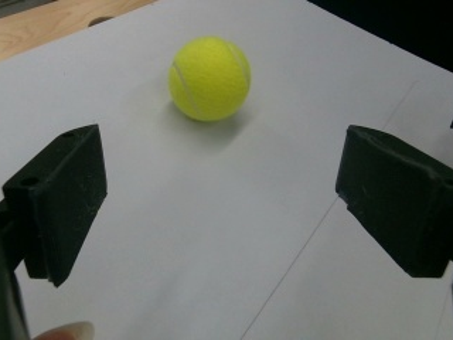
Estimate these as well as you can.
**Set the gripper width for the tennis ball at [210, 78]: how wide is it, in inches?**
That'd be about 2.5 inches.

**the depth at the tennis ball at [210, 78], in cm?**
Around 22.3 centimetres.

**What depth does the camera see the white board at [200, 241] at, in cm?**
20.3 centimetres, roughly.

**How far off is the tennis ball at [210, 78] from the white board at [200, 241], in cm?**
The distance is about 11.5 centimetres.

